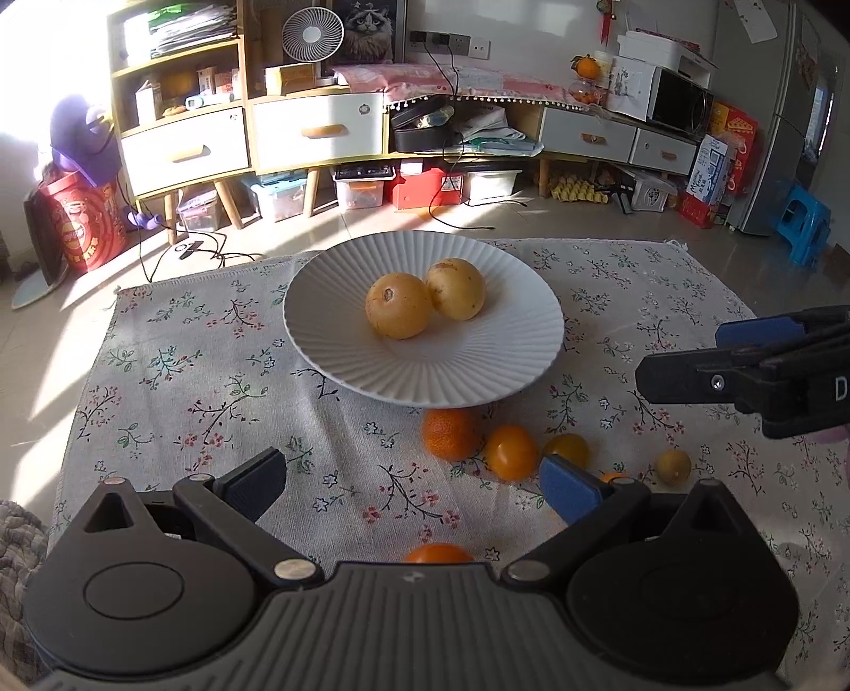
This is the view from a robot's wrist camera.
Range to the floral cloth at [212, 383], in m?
0.256 m.
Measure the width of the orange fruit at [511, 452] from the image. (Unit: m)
Maybe 0.031 m.
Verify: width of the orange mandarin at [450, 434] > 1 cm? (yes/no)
Yes
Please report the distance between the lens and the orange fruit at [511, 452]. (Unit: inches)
I'd say 8.5 in.
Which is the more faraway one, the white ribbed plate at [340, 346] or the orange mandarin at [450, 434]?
I'd go with the white ribbed plate.
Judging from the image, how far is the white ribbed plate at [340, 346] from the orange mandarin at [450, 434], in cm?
Around 9.6 cm.
